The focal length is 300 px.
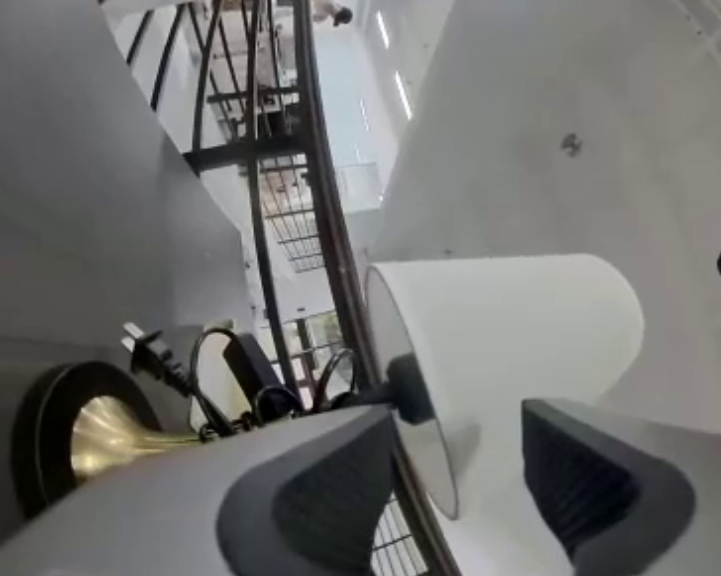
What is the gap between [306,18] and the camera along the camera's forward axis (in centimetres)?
100.6

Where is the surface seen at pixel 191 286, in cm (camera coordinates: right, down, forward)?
(-23.2, 0.0, 40.6)

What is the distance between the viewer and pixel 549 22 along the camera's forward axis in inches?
57.78

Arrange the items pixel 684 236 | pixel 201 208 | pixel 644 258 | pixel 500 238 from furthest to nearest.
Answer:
pixel 500 238 → pixel 644 258 → pixel 684 236 → pixel 201 208

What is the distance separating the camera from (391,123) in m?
5.105

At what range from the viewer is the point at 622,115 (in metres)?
1.624

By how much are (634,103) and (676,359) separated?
233.5 cm

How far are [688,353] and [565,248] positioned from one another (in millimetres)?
1715

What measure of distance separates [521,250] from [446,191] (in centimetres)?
140.1

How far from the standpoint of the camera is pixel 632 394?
225.1cm

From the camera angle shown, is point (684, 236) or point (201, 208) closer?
point (201, 208)

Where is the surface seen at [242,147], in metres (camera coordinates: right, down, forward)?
(-0.378, -0.417, 0.874)

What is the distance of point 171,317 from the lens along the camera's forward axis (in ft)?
1.101

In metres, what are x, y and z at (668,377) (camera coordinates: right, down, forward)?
(2.748, 0.938, 1.782)

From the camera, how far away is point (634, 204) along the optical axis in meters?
1.796

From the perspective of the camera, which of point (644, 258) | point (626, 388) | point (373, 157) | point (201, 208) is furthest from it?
point (373, 157)

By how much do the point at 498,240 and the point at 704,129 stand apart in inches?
123.23

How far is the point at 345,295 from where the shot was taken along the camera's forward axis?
799 millimetres

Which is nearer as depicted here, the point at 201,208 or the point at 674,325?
the point at 201,208

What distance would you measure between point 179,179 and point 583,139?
3182mm

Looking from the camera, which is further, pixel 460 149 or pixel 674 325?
pixel 460 149

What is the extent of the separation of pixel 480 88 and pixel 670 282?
2.482m

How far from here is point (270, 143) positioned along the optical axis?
88.5 centimetres
